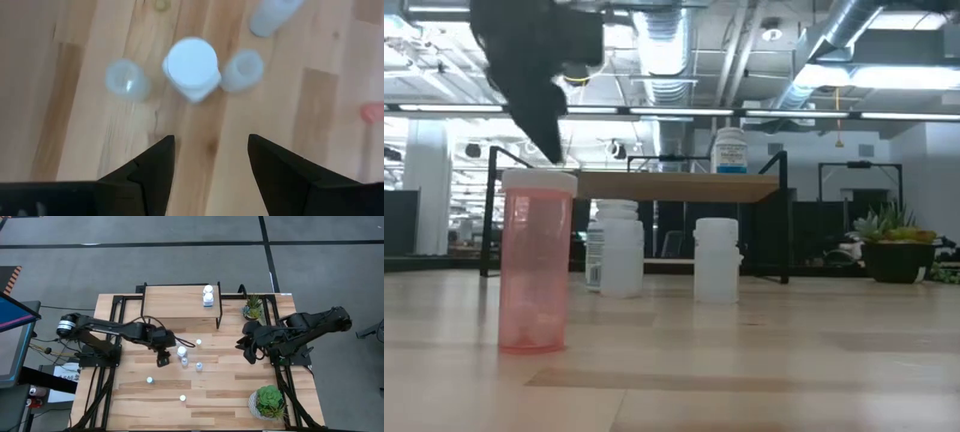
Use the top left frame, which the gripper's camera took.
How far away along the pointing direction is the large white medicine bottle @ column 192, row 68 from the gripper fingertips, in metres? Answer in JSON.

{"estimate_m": 0.06}

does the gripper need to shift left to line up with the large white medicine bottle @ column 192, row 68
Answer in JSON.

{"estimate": true}

